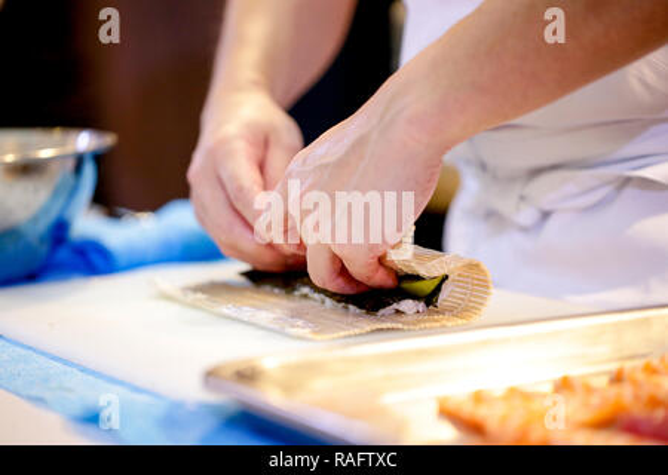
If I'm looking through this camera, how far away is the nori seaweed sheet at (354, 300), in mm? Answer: 830
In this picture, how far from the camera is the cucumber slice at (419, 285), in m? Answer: 0.814
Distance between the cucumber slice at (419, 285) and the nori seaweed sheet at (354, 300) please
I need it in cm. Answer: 4.5
